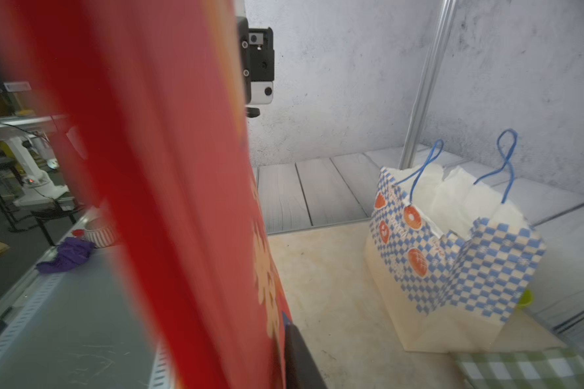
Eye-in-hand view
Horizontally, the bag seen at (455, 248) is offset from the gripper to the right.
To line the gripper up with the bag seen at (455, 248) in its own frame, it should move 11 inches right and 4 inches down.
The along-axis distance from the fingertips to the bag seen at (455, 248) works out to 8 inches.
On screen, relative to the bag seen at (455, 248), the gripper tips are lower.
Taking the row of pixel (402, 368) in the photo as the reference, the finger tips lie above it.
